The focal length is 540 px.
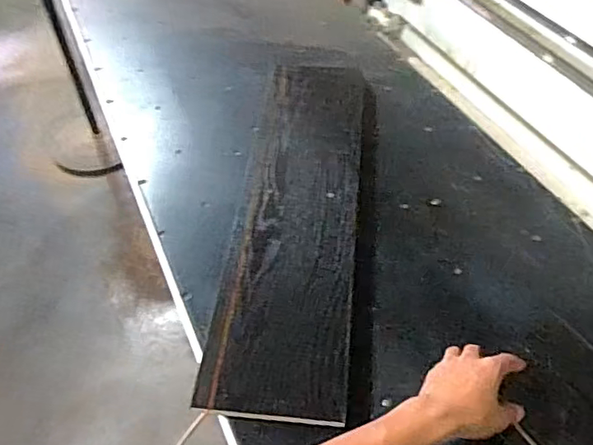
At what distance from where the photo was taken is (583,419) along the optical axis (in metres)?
0.60

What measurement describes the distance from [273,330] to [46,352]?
53.09 inches

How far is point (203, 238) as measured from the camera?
30.95 inches

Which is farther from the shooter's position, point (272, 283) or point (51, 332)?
point (51, 332)

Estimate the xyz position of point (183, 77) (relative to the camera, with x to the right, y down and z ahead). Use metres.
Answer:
(-0.230, -0.295, 1.100)

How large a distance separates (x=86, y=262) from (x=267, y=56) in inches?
44.70

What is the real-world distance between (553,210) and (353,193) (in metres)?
0.30

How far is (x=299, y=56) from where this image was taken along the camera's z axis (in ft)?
3.56

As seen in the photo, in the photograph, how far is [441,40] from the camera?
1.40 metres

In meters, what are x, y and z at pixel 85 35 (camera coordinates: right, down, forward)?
(-0.467, -0.414, 1.200)

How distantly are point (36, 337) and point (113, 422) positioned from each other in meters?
0.48

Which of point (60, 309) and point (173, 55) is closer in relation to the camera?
point (173, 55)

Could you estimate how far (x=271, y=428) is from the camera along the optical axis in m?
0.60

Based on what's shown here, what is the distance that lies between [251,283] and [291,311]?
0.07 m

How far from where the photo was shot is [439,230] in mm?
804

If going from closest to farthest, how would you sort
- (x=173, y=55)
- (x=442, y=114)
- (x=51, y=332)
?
(x=442, y=114) < (x=173, y=55) < (x=51, y=332)

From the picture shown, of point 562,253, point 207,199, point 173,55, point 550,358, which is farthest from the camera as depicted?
point 173,55

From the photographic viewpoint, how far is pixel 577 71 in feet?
3.65

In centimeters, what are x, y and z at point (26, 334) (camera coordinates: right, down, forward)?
(-87.6, 36.2, 176.2)

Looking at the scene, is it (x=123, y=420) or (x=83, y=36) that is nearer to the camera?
(x=83, y=36)

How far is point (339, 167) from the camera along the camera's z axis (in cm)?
84.9

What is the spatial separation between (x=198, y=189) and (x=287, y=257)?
23.0 centimetres

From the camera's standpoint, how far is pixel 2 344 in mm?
1698
